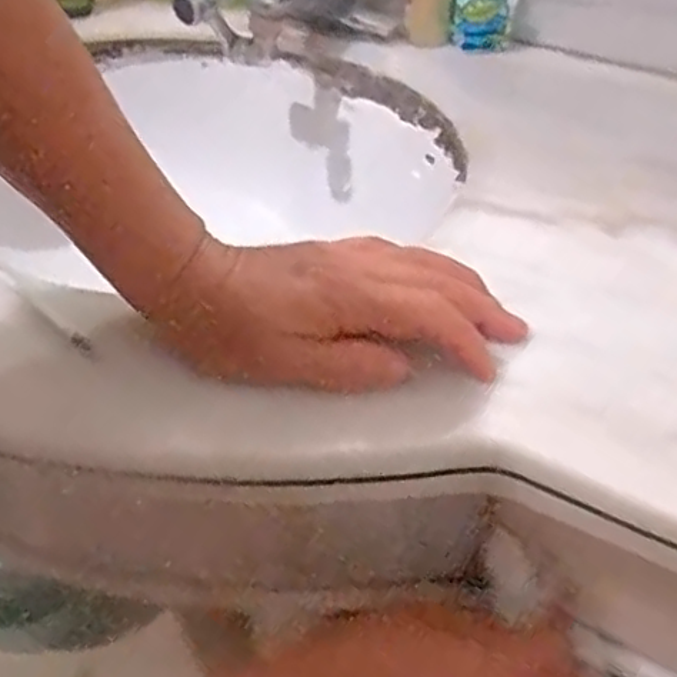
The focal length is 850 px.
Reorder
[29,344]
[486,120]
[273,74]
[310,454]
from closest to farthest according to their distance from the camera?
[310,454] → [29,344] → [486,120] → [273,74]

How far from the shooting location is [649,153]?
1.844 ft

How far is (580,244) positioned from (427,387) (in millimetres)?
159

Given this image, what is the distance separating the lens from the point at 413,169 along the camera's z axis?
2.136ft

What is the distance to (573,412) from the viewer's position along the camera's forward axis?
1.227ft

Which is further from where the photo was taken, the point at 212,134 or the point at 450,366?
the point at 212,134

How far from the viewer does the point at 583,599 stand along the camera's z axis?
440 millimetres

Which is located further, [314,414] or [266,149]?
[266,149]

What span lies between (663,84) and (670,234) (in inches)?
8.43

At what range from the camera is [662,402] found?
37.9cm

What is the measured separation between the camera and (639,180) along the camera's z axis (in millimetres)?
536

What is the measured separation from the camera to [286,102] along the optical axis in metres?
0.73

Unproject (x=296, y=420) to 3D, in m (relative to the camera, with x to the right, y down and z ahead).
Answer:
(-0.018, 0.035, 0.369)

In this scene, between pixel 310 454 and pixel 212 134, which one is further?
pixel 212 134

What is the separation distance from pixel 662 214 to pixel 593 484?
0.22 m

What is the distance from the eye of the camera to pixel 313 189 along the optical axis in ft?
2.42

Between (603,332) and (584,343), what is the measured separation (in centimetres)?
1.5

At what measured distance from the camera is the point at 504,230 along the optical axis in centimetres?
48.0

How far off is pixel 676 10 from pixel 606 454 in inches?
16.48

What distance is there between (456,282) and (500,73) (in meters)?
0.31

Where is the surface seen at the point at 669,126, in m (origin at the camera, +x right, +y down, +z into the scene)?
(0.238, -0.153, 0.599)

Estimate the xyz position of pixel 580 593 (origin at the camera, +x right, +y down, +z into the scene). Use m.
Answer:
(0.124, 0.130, 0.440)

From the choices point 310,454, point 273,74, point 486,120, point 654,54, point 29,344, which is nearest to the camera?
point 310,454
